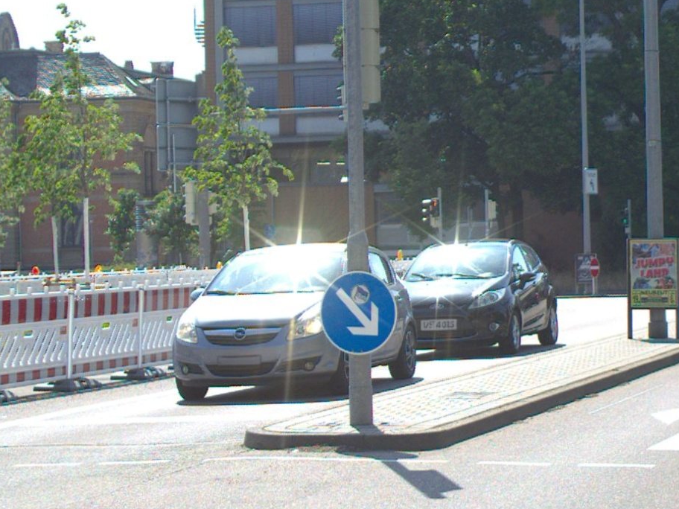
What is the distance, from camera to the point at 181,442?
19455 mm

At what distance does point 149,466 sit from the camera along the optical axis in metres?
17.2

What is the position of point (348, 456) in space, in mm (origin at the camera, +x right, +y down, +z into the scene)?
(59, 1366, 17342)

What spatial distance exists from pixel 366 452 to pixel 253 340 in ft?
20.3

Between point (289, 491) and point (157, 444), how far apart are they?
4306 mm

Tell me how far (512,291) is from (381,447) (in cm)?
1381

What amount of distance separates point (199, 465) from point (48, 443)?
3.04 m

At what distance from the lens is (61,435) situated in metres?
20.5

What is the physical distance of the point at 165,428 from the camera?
20816 mm

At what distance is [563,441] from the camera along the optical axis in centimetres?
1855

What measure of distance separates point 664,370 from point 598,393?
3.70 metres

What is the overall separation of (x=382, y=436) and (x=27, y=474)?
8.57 feet

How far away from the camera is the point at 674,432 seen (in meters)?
19.2

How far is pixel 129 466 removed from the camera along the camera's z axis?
1721cm

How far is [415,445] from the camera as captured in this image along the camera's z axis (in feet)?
58.5

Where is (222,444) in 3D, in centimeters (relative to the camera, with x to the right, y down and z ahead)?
(-88, 142, 1918)

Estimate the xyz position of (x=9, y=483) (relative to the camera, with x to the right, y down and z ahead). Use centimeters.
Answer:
(-211, 146, 1637)

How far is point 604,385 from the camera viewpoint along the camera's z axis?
75.6 ft
